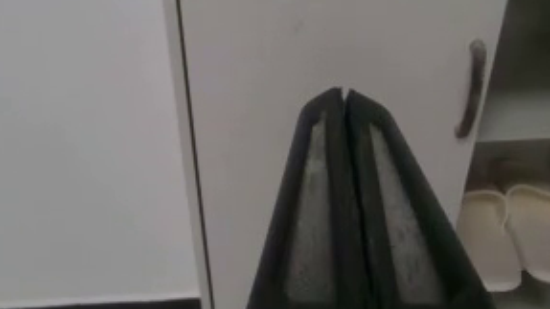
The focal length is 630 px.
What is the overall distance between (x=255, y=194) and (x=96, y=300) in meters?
0.636

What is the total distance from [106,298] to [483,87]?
798 mm

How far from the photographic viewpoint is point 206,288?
2.117 ft

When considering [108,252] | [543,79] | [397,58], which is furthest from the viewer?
[108,252]

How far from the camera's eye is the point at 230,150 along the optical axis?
1.766ft

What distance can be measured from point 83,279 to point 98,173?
0.780 feet

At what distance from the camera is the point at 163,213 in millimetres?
987

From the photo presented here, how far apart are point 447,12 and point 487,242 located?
17.11 inches

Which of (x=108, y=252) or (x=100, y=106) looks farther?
(x=108, y=252)

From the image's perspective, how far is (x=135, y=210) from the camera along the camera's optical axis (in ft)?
3.212

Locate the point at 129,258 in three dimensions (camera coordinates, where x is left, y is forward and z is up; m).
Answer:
(0.238, 1.044, -0.168)

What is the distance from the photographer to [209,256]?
0.614m

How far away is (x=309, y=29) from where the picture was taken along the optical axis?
0.476 metres

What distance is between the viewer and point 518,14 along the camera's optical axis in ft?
2.651

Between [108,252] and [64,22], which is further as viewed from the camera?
[108,252]

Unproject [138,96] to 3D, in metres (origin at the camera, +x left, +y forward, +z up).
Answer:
(0.182, 0.849, 0.078)

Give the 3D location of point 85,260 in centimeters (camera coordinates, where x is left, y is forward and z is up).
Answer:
(30.8, 103.9, -17.1)

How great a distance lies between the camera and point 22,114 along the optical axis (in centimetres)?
85.6

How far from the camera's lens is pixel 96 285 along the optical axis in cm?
107.7

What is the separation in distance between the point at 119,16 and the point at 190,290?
51.8 centimetres

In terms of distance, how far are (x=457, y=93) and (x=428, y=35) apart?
0.215 ft

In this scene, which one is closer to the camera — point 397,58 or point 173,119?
point 397,58

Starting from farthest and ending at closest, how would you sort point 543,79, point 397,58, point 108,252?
1. point 108,252
2. point 543,79
3. point 397,58
